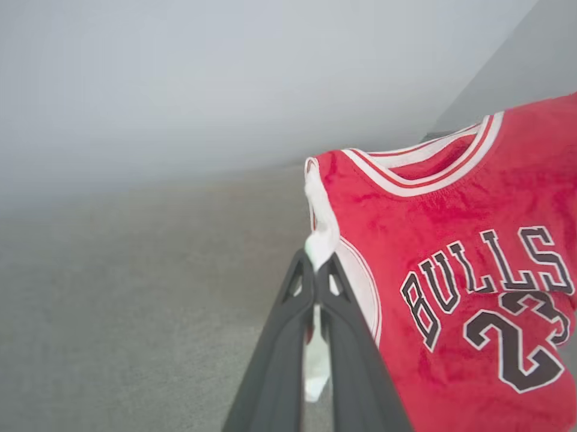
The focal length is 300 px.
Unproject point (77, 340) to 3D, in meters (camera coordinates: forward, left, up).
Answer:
(0.265, 0.178, -0.106)

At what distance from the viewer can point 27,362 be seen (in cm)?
25.3

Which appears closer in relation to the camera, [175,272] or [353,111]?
[175,272]

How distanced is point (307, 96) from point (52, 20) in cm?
30.4

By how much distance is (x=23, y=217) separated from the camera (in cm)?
31.1

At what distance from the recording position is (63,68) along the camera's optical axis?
32.5 cm

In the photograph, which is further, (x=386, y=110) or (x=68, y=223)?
(x=386, y=110)

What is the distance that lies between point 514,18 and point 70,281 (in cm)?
64.4

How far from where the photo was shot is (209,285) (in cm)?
30.3

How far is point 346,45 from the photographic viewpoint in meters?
0.380

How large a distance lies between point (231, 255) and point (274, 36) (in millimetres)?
260

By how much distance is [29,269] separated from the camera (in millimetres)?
287

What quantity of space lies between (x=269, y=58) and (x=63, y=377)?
1.274 ft

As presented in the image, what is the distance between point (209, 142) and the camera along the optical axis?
1.628 feet

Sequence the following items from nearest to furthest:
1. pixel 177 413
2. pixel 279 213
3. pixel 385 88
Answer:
pixel 177 413 → pixel 279 213 → pixel 385 88

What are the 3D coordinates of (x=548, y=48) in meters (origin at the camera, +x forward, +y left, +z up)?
(0.453, -0.457, 0.297)

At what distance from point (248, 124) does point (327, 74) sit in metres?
0.148

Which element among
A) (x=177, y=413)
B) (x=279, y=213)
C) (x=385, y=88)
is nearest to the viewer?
(x=177, y=413)

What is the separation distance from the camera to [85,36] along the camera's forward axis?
0.301 meters

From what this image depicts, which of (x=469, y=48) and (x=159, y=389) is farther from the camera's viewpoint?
(x=469, y=48)

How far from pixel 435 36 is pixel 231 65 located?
0.289 m

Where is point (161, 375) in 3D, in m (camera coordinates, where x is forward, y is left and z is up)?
(0.261, 0.107, -0.136)

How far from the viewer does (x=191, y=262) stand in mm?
312
